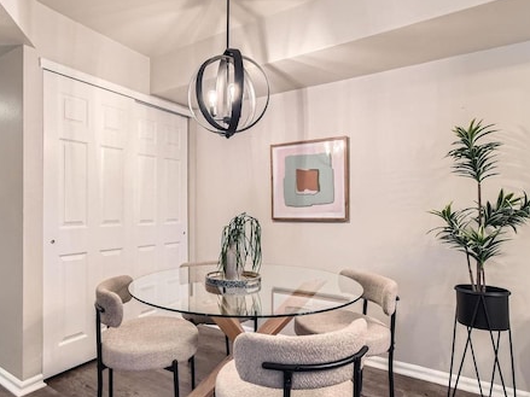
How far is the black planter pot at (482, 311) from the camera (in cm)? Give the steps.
Edges: (455, 307), (509, 307)
Real size: about 28.7 cm
Apparent size = 509 - 455 = 54 px
Focal length: about 370 px
Distance = focal length * real size / apparent size = 370 * 28.7 / 54 = 196.6 cm
